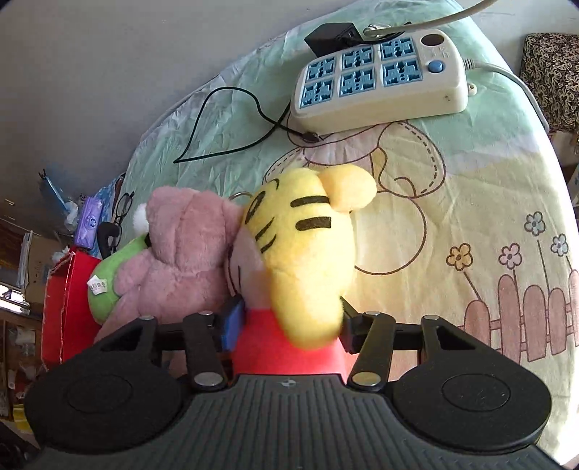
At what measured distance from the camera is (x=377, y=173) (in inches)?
8.17

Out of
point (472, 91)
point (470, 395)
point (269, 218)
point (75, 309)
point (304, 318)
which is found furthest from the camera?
point (75, 309)

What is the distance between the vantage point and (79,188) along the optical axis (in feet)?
3.005

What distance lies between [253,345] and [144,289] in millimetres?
96

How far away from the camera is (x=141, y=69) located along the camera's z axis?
43.3cm

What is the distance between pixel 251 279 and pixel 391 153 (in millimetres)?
155

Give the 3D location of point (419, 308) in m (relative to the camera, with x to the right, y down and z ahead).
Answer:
(0.085, 0.048, 0.158)

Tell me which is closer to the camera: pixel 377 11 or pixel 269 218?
pixel 269 218

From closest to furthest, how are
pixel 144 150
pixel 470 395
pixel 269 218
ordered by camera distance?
1. pixel 470 395
2. pixel 269 218
3. pixel 144 150

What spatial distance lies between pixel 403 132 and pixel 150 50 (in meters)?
0.501

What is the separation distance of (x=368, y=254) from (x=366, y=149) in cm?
9.4

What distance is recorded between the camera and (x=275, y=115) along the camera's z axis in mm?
309

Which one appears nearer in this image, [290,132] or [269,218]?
[269,218]

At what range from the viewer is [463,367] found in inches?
2.15

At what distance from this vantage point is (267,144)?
0.299m

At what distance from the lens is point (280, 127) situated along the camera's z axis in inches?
11.57

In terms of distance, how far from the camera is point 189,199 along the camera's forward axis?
0.168 metres

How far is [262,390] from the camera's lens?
55 millimetres

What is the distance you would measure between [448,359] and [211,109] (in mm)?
469

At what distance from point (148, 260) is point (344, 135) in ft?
0.654

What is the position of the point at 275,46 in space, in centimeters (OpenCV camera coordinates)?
(-2.2, -29.6, 34.9)

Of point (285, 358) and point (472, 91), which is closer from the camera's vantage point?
point (285, 358)

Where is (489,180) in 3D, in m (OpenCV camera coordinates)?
(0.143, -0.039, 0.151)
